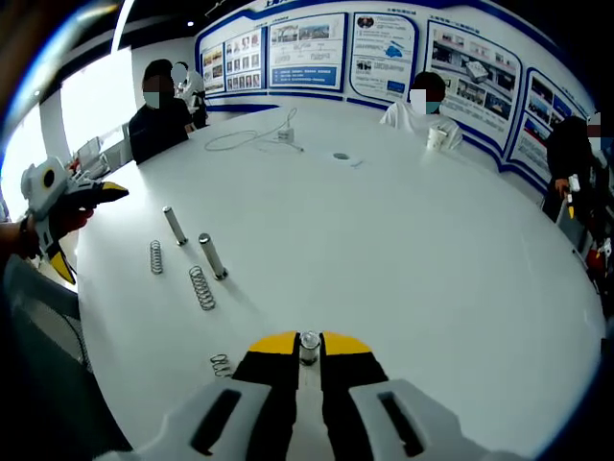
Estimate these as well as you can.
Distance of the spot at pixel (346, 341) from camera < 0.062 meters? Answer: No
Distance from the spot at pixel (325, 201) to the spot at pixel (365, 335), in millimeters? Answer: I'd say 208 millimeters.
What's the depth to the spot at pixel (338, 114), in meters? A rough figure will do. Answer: It's 0.88 meters away.
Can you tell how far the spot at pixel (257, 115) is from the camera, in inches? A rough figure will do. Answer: 33 inches from the camera.
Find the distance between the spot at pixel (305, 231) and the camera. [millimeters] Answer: I'd say 258 millimeters.
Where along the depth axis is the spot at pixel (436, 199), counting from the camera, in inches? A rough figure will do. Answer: Close to 13 inches.
